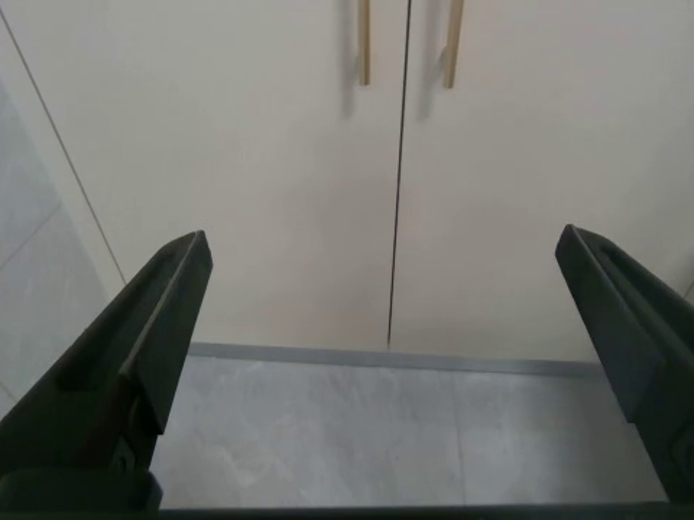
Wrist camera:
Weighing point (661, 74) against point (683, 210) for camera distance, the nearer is point (661, 74).
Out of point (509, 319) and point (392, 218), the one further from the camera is point (509, 319).
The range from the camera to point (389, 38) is 425 mm.
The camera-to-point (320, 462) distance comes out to 723 mm.
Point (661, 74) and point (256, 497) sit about 725 mm from each other.
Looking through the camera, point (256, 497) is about 692 mm away.
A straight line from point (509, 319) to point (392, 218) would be 243 mm long.
